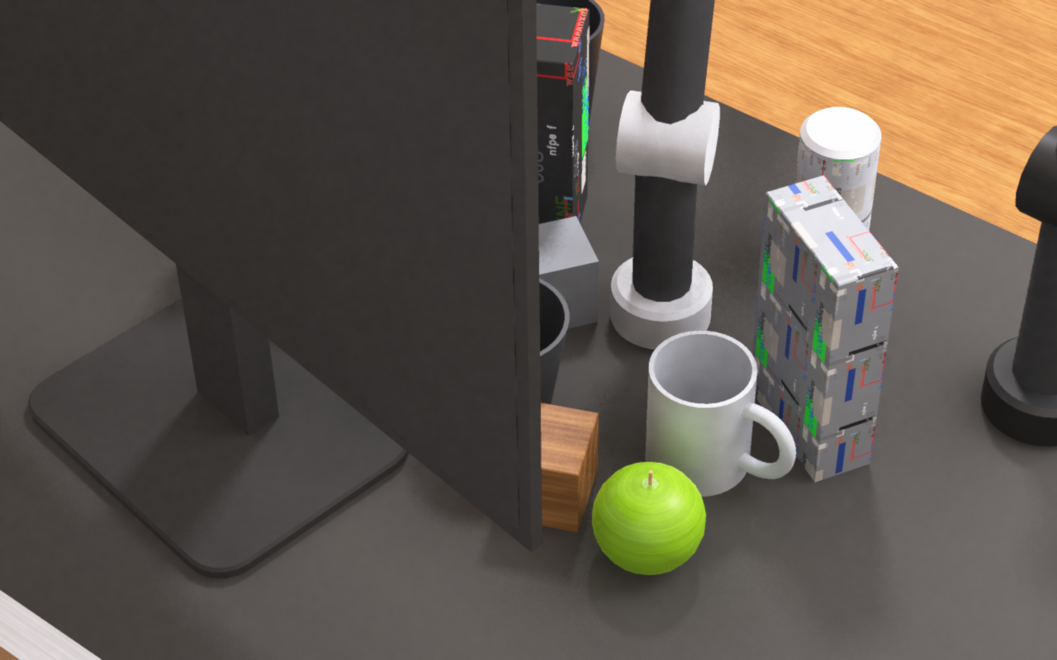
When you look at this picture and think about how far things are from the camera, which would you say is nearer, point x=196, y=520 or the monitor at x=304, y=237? monitor at x=304, y=237
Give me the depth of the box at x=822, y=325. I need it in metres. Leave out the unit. 1.30
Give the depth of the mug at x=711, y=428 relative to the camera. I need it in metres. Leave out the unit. 1.34
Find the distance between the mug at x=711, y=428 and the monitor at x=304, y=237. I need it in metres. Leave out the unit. 0.30
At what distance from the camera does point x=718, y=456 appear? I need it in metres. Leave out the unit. 1.36
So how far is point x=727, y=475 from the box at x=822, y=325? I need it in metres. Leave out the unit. 0.13
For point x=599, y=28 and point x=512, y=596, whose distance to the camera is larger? point x=599, y=28
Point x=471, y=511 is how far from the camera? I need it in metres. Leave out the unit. 1.37
